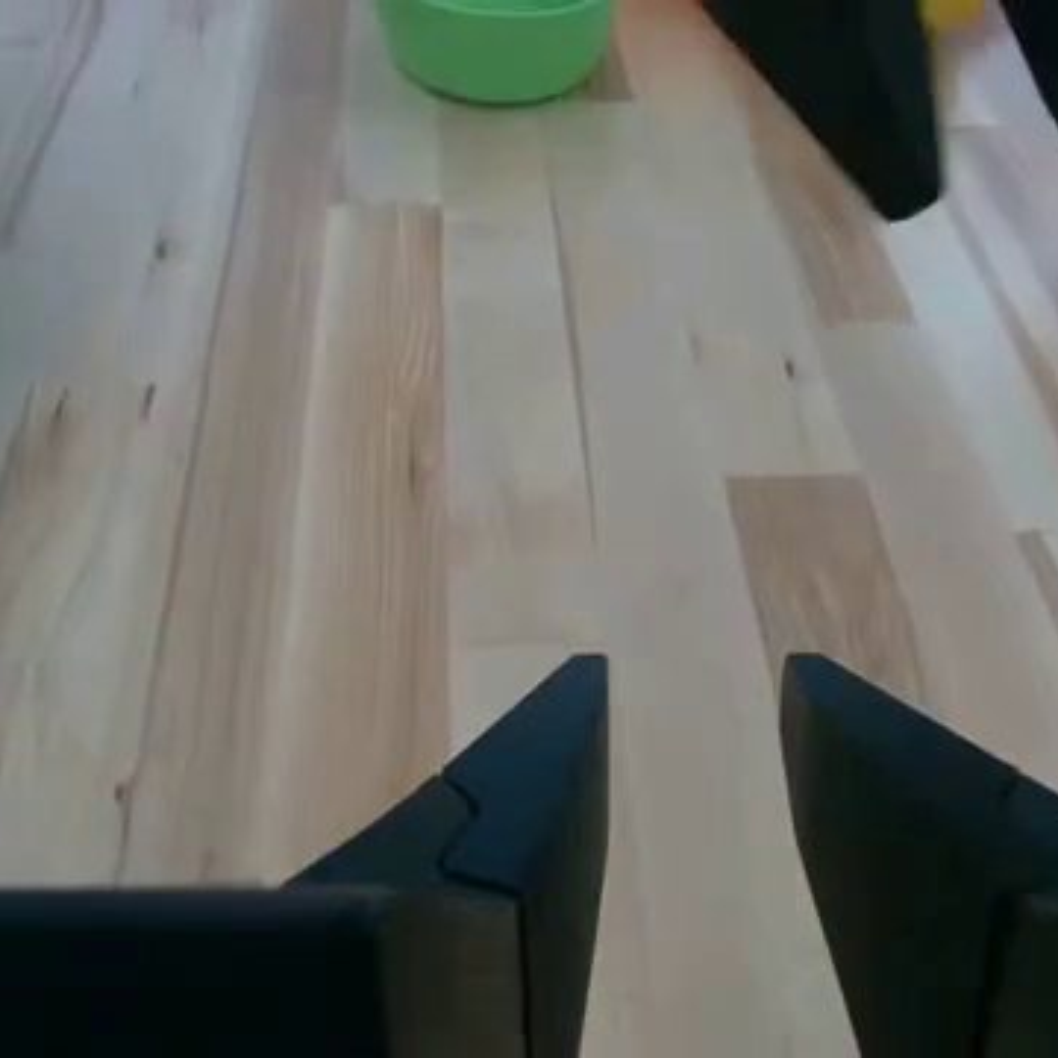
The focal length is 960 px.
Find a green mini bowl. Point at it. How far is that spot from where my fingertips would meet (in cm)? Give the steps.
Where the fingertips would meet: at (703, 704), depth ≈ 11.0 cm
Green mini bowl: at (486, 48), depth ≈ 39.8 cm
Ahead = object depth - fingertip depth = 39.8 - 11.0 = 28.8 cm
Right of the fingertips ≈ -6.4 cm
Down from the fingertips ≈ -22.5 cm
Straight-line distance = √(ahead² + right² + down²) = √(28.8² + (-6.4)² + (-22.5)²) = 37.1 cm
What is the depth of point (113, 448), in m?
0.291
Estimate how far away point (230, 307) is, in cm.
33.2
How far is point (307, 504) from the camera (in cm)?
28.4
